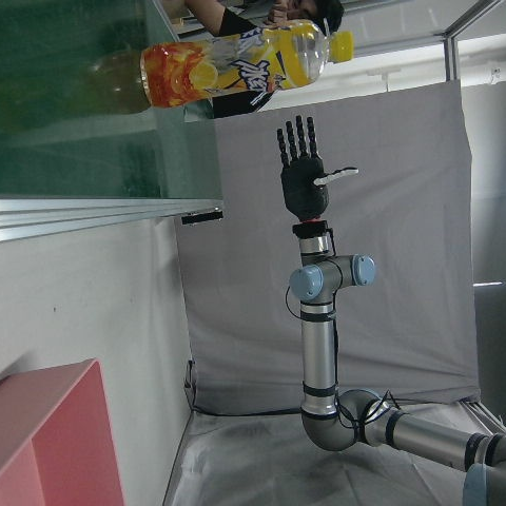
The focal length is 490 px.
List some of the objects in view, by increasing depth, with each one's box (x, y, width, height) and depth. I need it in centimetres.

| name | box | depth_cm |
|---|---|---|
| yellow plastic bottle | [140, 20, 213, 88] | 51.7 |
| grey curtain | [178, 83, 302, 331] | 157.3 |

